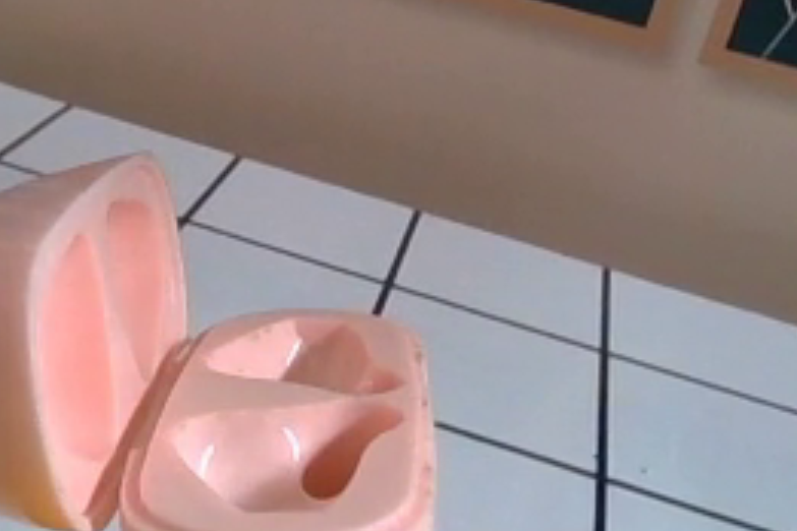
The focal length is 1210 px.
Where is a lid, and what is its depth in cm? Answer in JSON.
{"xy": [38, 315], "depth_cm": 7.2}
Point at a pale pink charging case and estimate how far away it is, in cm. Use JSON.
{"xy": [261, 453], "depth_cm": 8.3}
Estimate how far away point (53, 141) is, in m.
0.626
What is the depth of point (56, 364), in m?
0.076
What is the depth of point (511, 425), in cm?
46.9
